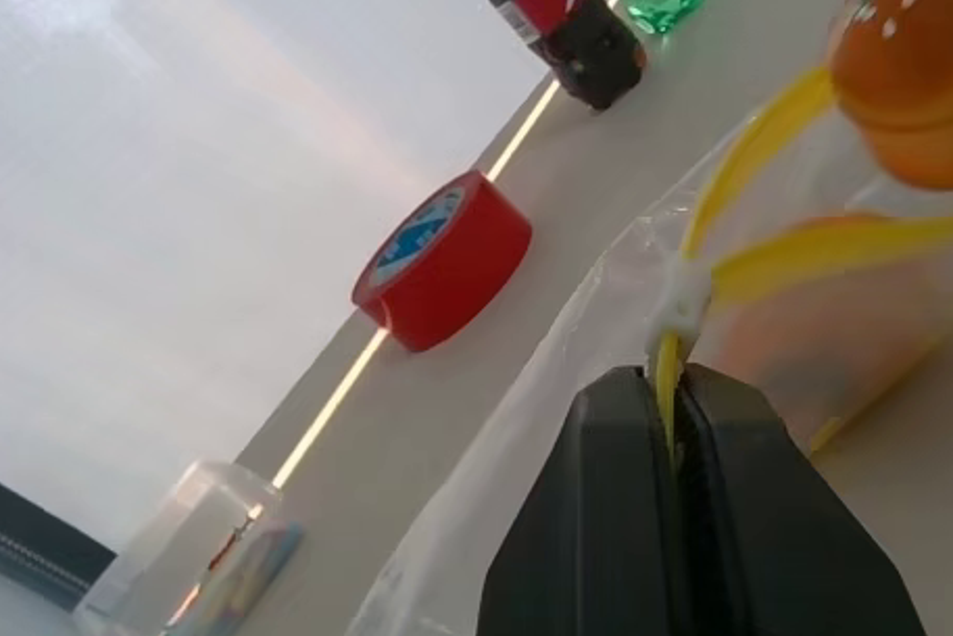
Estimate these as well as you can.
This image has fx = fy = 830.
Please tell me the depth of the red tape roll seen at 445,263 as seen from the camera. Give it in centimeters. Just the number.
46.8
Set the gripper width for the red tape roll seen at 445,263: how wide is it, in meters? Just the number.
0.103
